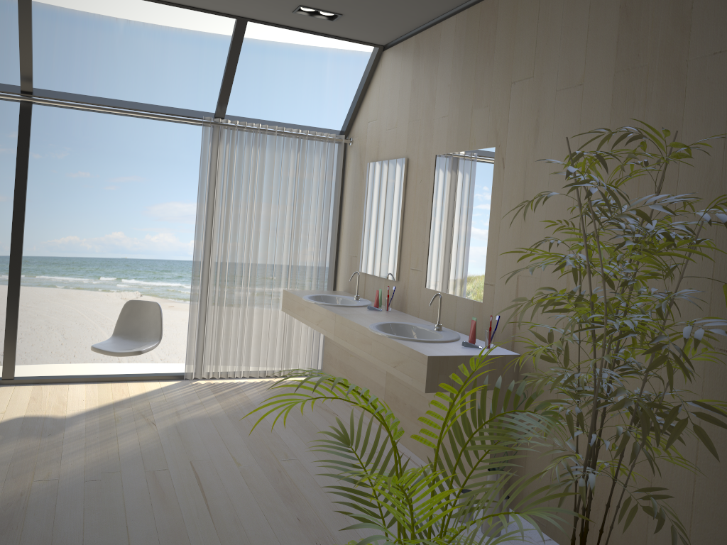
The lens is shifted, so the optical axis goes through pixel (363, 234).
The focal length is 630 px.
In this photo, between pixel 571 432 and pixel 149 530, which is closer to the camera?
pixel 571 432

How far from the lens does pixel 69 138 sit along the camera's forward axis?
13.9 metres

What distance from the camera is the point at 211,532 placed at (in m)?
2.69

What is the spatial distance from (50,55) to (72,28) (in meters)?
0.79

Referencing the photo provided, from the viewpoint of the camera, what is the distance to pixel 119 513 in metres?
2.80

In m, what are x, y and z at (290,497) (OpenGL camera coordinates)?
(-0.36, -1.29, -3.09)

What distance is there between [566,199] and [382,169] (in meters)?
2.02

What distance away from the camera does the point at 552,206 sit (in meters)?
3.00

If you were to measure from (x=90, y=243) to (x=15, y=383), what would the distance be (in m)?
10.3

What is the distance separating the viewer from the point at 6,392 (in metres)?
4.37

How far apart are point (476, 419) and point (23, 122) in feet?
13.6

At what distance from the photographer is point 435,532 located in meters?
2.85

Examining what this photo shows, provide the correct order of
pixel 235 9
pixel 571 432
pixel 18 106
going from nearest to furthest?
1. pixel 571 432
2. pixel 235 9
3. pixel 18 106

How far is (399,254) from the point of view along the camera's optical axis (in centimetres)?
442

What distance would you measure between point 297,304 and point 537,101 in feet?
8.01

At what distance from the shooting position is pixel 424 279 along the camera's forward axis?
4099 mm

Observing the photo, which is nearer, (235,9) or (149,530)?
(149,530)

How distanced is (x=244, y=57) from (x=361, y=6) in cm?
1165

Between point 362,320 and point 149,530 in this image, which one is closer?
point 149,530

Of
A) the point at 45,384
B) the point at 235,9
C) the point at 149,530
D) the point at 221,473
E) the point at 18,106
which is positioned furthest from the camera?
the point at 18,106

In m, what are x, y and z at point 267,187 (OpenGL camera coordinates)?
(-0.79, 0.39, -5.15)

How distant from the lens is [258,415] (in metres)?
4.30

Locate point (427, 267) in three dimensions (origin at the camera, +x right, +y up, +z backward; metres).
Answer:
(0.42, -0.21, -4.08)
